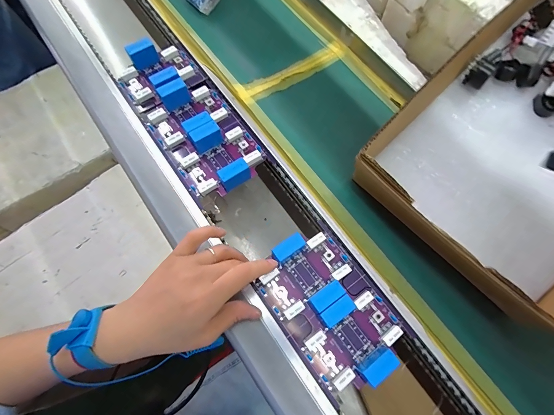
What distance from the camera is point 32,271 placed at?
21.52 inches

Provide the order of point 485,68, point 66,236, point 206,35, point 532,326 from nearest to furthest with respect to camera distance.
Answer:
point 532,326, point 485,68, point 206,35, point 66,236

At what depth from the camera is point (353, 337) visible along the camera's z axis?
29.3 centimetres

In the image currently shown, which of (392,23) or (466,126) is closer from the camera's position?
(466,126)

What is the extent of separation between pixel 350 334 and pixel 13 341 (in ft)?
1.096

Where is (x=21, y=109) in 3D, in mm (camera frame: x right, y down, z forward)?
(-567, -216, 670)

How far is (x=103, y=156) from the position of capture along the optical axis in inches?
25.23

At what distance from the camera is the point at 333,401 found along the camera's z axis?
0.270 metres

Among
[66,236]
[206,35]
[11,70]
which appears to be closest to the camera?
[206,35]

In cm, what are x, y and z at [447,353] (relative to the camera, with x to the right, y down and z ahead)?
(17.6, 15.1, 28.2)

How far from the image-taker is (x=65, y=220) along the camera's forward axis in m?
0.589

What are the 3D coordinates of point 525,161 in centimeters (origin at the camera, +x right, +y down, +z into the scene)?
(27.7, -5.0, 31.1)

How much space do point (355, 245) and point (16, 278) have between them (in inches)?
24.34

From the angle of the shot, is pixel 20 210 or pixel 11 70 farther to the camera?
pixel 11 70

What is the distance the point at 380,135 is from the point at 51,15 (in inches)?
19.14

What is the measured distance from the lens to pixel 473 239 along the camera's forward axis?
302mm

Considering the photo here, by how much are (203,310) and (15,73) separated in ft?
3.327

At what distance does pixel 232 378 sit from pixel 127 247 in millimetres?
324

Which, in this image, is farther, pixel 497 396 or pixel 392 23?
pixel 392 23

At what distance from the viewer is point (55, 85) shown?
0.694 m

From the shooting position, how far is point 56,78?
700mm

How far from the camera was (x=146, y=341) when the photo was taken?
237 millimetres

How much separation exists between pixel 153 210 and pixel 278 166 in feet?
0.544
